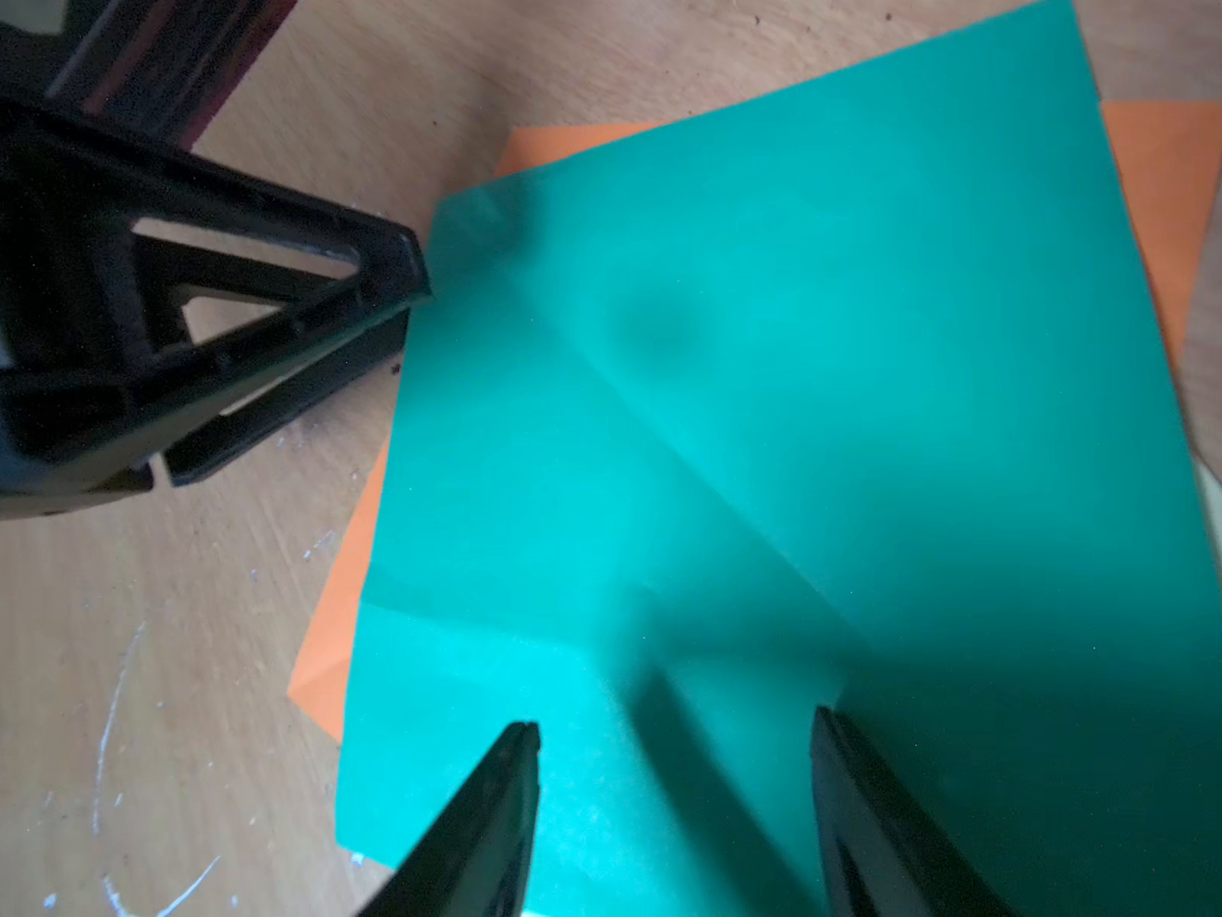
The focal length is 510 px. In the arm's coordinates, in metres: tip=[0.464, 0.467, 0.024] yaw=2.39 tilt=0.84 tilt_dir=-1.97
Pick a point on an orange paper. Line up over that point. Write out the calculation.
Orange paper: at (1170, 138)
Spot straight below the gripper: (687, 735)
Gap right in the image: about 0.102 m
Gap up in the image: about 0.105 m
Image right, in the arm's axes = (cos(yaw), sin(yaw)) = (cos(2.39), sin(2.39)) = (-0.731, 0.683)
Image up, in the arm's axes = (-sin(yaw), cos(yaw)) = (-0.683, -0.731)
Move = gap right * image right + gap up * image up = 0.102 * (-0.731, 0.683) + 0.105 * (-0.683, -0.731) = (-0.146, -0.007) m
Target = tip + move = (0.464, 0.467) + (-0.146, -0.007) = (0.318, 0.460) m
Distance to move = sqrt((-0.146)^2 + (-0.007)^2) = 0.146 m
Lined up already (within 0.02 m)? 0.146 >= 0.02, so no
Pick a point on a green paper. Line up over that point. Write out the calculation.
Green paper: at (788, 447)
Spot straight below the gripper: (687, 735)
Gap right in the image: about 0.024 m
Gap up in the image: about 0.054 m
Image right, in the arm's axes = (cos(yaw), sin(yaw)) = (cos(2.39), sin(2.39)) = (-0.731, 0.683)
Image up, in the arm's axes = (-sin(yaw), cos(yaw)) = (-0.683, -0.731)
Move = gap right * image right + gap up * image up = 0.024 * (-0.731, 0.683) + 0.054 * (-0.683, -0.731) = (-0.054, -0.023) m
Target = tip + move = (0.464, 0.467) + (-0.054, -0.023) = (0.410, 0.444) m
Distance to move = sqrt((-0.054)^2 + (-0.023)^2) = 0.059 m
Lined up already (within 0.02 m)? 0.059 >= 0.02, so no
